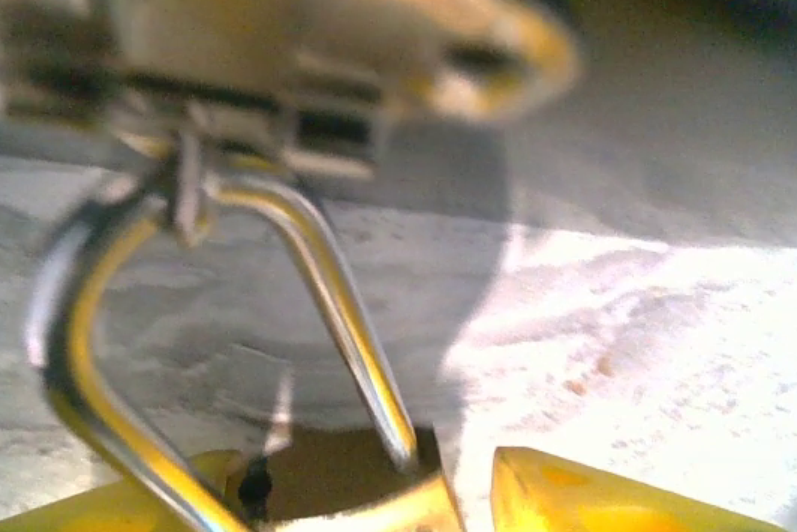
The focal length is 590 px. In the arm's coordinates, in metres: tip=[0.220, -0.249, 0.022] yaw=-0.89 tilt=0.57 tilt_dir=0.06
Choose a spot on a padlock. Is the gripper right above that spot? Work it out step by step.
Padlock: at (348, 477)
Spot straight below the gripper: (366, 481)
Gap right in the picture ≈ -0.005 m
Gap up in the picture ≈ 0.002 m
Picture right, in the arm's axes = (cos(yaw), sin(yaw)) = (cos(-0.89), sin(-0.89)) = (0.629, -0.777)
Picture up, in the arm's axes = (-sin(yaw), cos(yaw)) = (0.777, 0.629)
Move = gap right × picture right + gap up × picture up = -0.005 × (0.629, -0.777) + 0.002 × (0.777, 0.629) = (-0.002, 0.005) m
Target = tip + move = (0.220, -0.249) + (-0.002, 0.005) = (0.218, -0.244) m
Distance to move = √((-0.002)² + 0.005²) = 0.005 m
Lined up (within 0.02 m)? 0.005 < 0.02, so yes
